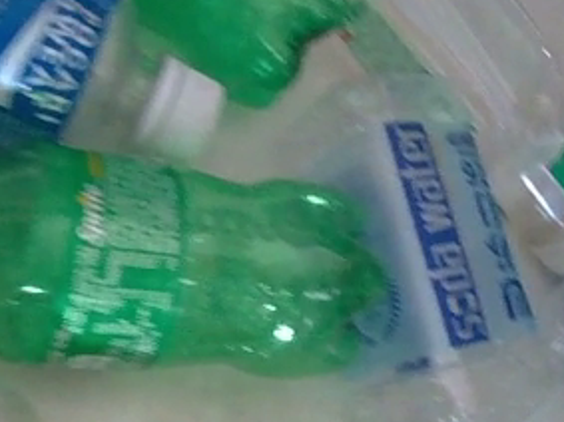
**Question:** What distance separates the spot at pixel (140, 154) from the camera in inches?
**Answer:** 9.4

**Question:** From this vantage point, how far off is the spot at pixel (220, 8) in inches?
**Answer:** 10.1

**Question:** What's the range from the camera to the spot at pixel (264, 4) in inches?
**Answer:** 10.2

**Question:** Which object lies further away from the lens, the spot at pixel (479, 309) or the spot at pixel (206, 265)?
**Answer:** spot at pixel (479, 309)

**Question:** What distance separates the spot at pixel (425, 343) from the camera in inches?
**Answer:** 9.5

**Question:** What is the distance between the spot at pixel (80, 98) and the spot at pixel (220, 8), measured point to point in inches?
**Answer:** 2.5

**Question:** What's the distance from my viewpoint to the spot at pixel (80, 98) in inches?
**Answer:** 8.6

